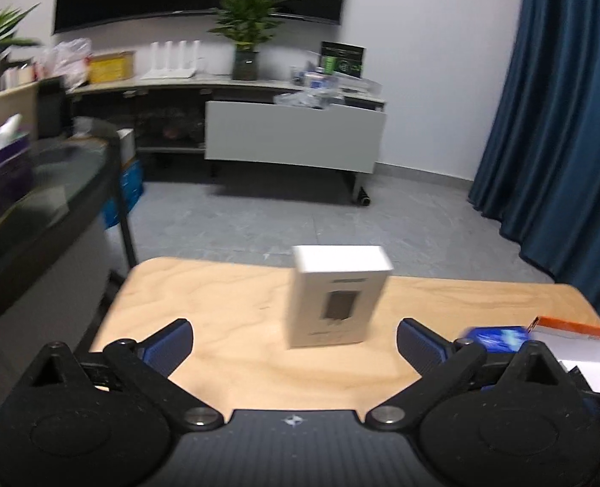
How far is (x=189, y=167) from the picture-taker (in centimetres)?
137.6

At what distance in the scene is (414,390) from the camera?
0.07 metres

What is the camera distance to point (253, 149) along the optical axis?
1.03 metres

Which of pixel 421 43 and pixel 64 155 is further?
pixel 421 43

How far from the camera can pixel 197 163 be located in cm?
141.9

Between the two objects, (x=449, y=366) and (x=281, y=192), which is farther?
(x=281, y=192)

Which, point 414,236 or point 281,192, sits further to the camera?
point 281,192

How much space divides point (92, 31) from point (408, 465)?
5.829 ft

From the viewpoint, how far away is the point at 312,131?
1010mm

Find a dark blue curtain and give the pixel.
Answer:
(560, 108)

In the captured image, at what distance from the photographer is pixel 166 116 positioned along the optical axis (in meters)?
1.08

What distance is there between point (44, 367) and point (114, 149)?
389 millimetres

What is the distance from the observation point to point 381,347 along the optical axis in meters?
0.24

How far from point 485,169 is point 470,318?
57.26 inches

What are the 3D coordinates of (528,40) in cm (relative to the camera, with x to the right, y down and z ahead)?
(108.5, -97.4, 97.2)

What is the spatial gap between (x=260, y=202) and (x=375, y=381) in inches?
40.91

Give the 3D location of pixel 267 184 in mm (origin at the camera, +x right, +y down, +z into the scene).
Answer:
(-138, -252, 1331)

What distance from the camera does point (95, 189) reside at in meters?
0.28
